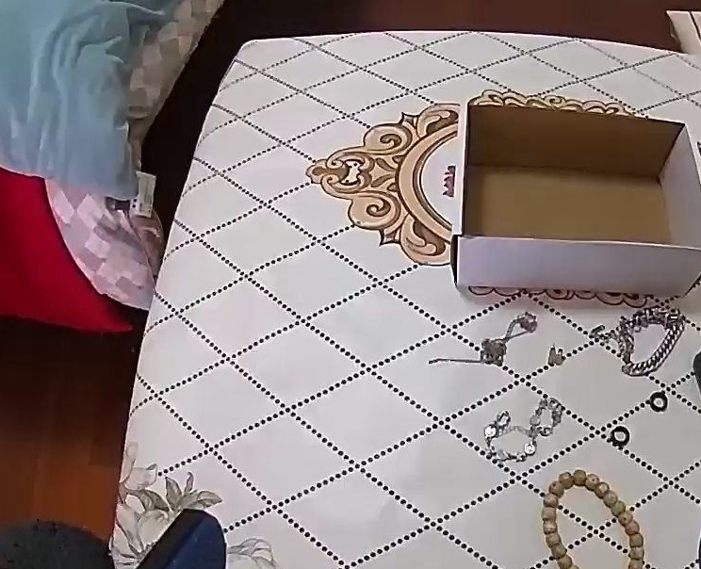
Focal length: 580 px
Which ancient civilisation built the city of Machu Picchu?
Machu Picchu was built by the Inca civilisation.
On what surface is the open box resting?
A table with a patterned white cover
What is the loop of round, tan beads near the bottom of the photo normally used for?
Wearing as jewellery
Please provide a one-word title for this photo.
Jewellery
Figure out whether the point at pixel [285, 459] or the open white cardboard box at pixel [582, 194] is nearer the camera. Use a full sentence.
Weighing the open white cardboard box at pixel [582, 194] against the point at pixel [285, 459] for camera distance, the nearer is the point at pixel [285, 459].
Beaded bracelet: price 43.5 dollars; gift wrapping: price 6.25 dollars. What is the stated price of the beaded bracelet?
43.5 dollars
